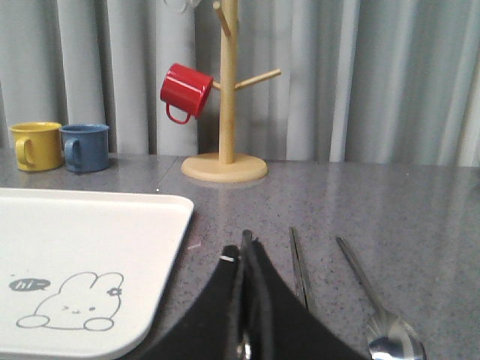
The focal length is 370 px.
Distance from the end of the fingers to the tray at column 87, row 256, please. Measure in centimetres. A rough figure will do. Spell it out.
twenty-seven centimetres
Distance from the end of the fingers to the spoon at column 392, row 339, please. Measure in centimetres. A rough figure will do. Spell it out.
nineteen centimetres
